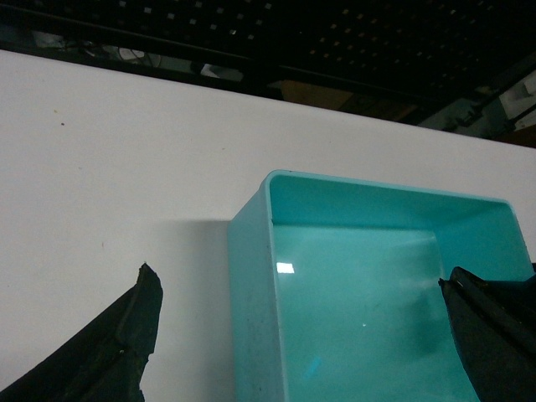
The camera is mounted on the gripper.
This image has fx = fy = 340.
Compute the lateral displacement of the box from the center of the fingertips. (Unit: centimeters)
right: 6.0 centimeters
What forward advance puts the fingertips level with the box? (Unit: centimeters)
20.9 centimeters
